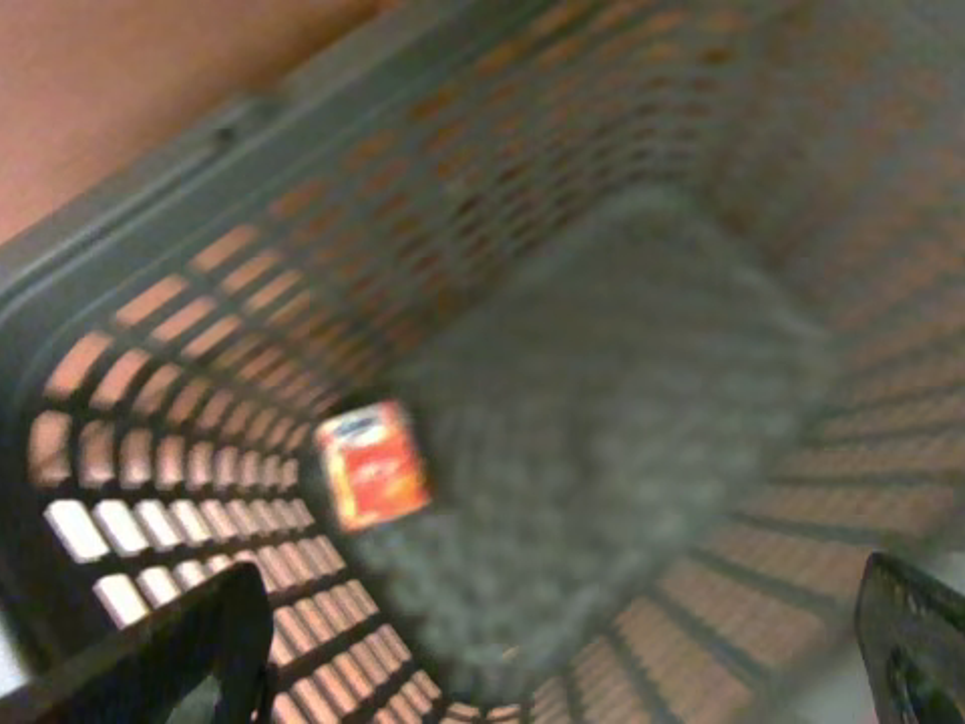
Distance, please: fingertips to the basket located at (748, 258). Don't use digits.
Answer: Four hundred twenty-two millimetres
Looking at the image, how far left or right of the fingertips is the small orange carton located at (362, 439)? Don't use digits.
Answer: Left: one hundred thirty-six millimetres
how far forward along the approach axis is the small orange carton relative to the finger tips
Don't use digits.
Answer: Two hundred ninety-two millimetres
